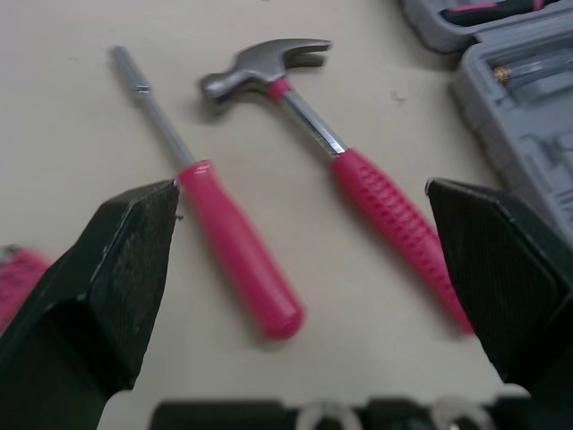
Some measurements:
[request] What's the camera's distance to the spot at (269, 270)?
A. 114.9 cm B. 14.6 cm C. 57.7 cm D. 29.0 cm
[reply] B. 14.6 cm
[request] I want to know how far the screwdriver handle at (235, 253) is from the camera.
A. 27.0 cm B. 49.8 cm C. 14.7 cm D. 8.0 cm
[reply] C. 14.7 cm
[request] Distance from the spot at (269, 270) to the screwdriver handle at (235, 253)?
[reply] 1.6 cm
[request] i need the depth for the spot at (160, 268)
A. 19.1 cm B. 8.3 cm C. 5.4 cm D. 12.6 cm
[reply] B. 8.3 cm
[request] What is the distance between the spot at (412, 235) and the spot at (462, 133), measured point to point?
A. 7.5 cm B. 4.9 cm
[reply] A. 7.5 cm
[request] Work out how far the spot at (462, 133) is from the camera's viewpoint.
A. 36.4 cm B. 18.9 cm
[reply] B. 18.9 cm
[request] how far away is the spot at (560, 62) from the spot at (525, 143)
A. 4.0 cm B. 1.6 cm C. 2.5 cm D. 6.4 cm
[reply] D. 6.4 cm
